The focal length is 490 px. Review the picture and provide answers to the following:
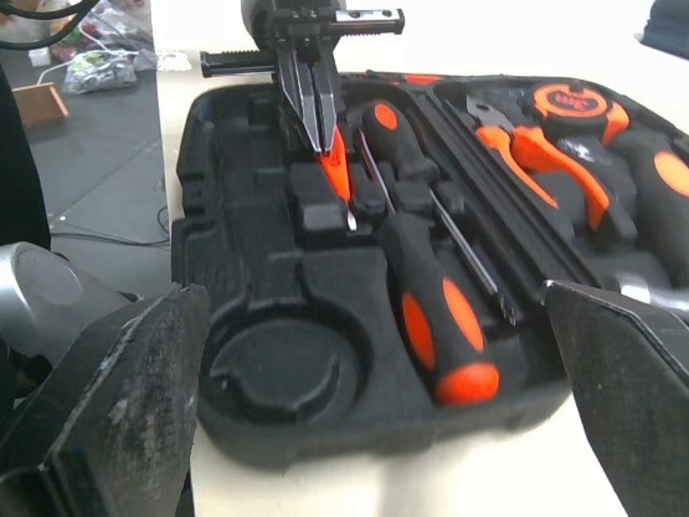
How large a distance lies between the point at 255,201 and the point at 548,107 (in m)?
0.198

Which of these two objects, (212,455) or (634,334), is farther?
(212,455)

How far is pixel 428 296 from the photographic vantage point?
182 mm

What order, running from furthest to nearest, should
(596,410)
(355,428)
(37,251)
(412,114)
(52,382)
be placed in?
(37,251) > (412,114) > (355,428) > (596,410) > (52,382)

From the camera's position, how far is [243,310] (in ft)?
0.599

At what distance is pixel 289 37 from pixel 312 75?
2.5cm

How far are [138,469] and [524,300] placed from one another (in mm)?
163

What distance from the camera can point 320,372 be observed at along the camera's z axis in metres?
0.164

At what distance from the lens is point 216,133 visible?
11.25 inches

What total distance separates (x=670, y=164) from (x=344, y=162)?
0.172 meters

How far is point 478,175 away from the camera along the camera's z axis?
244 millimetres

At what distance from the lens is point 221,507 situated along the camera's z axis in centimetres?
14.1

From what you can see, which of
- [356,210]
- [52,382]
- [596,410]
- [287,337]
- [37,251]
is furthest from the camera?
[37,251]

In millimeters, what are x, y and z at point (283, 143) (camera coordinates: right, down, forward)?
(-36, -67, 282)

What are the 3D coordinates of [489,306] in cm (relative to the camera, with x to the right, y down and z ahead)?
(5.8, 1.9, 19.6)

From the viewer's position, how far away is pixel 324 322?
0.183 m

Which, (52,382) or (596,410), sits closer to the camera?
(52,382)

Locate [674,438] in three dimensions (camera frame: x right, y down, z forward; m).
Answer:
(0.042, 0.023, 0.063)

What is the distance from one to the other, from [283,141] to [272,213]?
0.062m

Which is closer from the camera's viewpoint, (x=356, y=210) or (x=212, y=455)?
(x=212, y=455)

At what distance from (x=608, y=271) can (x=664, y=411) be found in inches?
6.38

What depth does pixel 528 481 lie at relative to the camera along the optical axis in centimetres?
15.3

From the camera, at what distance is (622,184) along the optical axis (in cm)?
25.3
